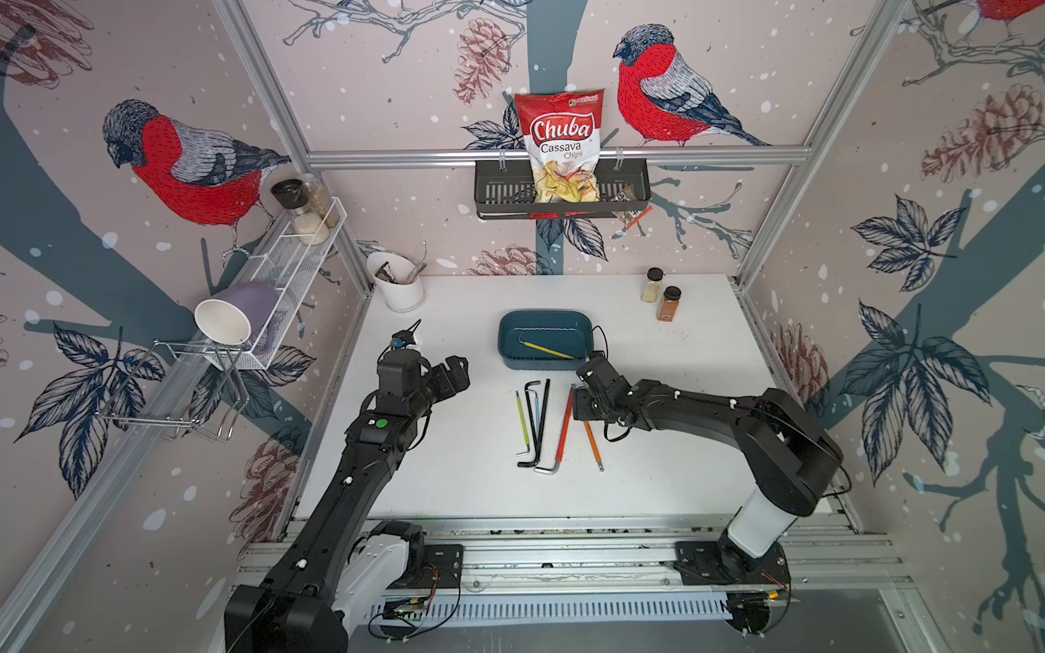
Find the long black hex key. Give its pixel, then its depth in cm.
(547, 382), 100.3 cm
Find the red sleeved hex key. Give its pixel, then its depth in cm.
(563, 436), 91.3 cm
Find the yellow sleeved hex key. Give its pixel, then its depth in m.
(518, 334), 1.092 m
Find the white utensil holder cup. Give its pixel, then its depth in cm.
(402, 290), 112.2 cm
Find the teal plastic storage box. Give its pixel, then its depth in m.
(526, 338), 1.098 m
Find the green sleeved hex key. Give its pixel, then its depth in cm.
(522, 418), 94.7 cm
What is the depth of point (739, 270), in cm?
125.1
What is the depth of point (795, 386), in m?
1.040
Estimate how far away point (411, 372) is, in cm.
61.8
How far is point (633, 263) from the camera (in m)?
1.244
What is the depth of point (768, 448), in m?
0.467
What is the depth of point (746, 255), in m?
1.205
